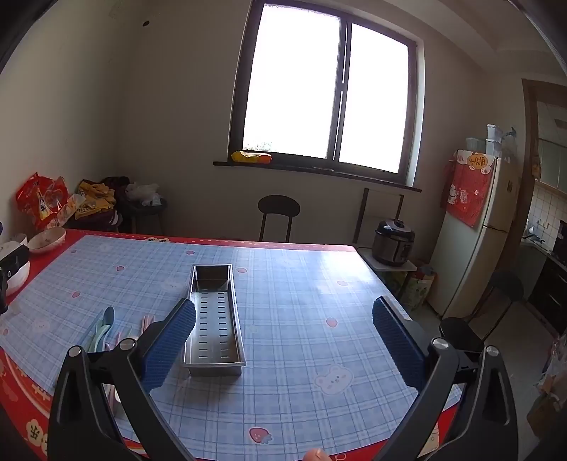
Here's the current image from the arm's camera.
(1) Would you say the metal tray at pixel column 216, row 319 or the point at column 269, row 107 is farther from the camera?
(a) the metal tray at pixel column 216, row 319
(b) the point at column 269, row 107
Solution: b
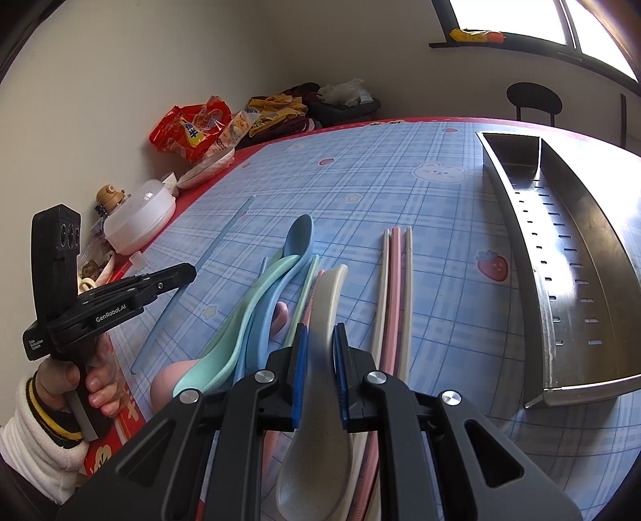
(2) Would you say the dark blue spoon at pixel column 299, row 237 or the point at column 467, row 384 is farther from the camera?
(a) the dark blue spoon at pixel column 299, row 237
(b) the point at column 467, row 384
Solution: a
